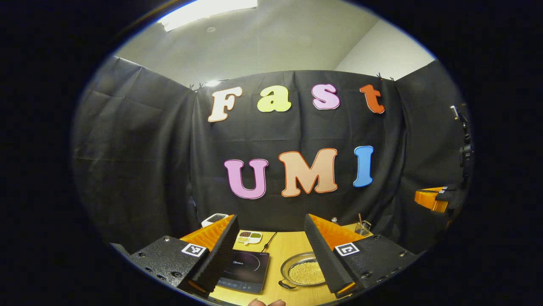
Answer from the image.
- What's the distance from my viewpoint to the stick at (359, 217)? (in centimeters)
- 62.5 centimeters
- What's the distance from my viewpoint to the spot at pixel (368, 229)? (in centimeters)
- 55.5 centimeters
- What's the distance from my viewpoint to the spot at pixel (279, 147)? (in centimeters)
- 79.7 centimeters
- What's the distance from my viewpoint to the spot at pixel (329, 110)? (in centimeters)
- 74.3 centimeters
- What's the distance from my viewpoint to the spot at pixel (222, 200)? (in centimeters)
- 86.8 centimeters
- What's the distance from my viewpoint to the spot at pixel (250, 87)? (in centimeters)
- 86.1 centimeters
